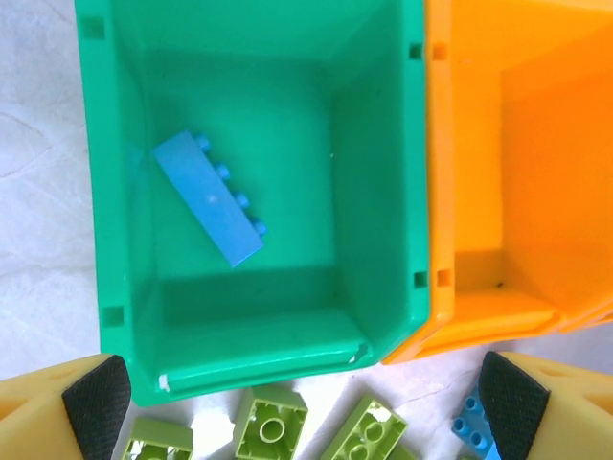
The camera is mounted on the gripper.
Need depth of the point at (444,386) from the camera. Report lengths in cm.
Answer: Maybe 25.2 cm.
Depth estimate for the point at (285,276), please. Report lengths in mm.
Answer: 213 mm or so.
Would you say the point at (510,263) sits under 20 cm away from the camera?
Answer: no
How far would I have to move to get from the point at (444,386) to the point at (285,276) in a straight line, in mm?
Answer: Just about 137 mm.
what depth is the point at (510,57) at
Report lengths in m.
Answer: Somewhere near 0.217 m.
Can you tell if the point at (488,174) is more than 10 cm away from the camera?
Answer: yes
